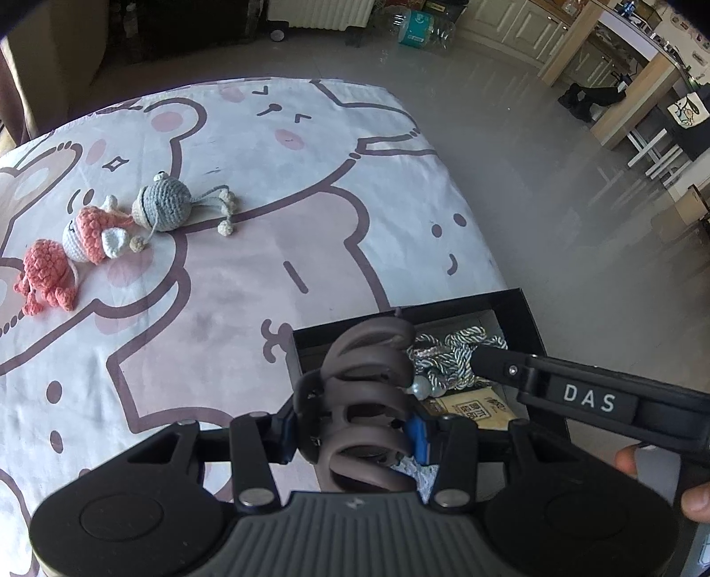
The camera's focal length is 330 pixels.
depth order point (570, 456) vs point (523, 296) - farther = Point (523, 296)
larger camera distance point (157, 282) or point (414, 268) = Point (414, 268)
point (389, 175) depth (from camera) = 357 mm
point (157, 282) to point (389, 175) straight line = 274 mm
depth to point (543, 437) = 81 mm
